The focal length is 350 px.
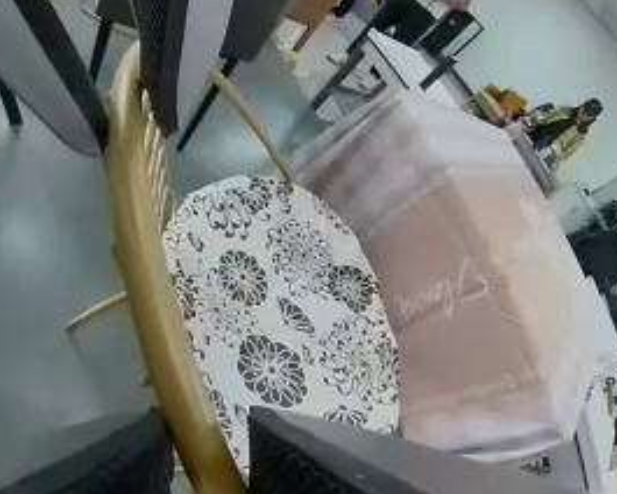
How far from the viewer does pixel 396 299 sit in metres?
0.631

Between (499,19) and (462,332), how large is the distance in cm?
651.2

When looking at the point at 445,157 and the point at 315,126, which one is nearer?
the point at 445,157

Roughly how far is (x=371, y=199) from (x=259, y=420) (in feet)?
1.895

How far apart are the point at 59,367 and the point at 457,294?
2.520 feet

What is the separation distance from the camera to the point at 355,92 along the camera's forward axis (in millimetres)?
1854

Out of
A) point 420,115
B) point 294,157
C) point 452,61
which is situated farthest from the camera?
point 452,61

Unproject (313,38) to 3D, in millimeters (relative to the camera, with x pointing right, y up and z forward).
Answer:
(96, 1507, 2378)

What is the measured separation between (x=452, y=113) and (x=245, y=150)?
0.787 metres

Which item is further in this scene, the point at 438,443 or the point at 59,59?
the point at 438,443

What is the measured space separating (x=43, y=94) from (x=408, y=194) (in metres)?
0.572

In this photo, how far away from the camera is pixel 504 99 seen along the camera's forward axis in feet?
17.137

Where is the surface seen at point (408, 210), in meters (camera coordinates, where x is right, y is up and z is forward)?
(0.168, 0.059, 0.601)

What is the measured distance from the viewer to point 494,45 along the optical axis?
5171 millimetres

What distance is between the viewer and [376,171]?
636mm

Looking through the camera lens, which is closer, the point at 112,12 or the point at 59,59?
the point at 59,59

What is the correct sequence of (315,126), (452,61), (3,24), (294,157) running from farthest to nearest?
(315,126) > (452,61) > (294,157) > (3,24)

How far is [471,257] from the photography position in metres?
0.538

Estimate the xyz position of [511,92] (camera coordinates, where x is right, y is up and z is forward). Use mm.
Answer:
(3221, 2297, 5117)

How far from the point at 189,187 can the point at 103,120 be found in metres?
0.996

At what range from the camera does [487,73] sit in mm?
5345

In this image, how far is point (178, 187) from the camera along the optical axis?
101.7cm

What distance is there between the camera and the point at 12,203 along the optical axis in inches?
25.45
